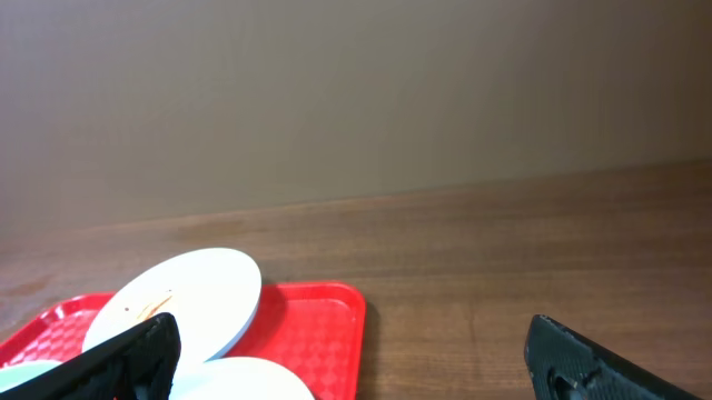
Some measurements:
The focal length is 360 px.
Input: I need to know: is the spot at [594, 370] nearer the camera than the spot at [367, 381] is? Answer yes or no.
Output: yes
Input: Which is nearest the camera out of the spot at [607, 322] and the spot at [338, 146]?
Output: the spot at [607, 322]
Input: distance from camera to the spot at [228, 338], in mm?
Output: about 327mm
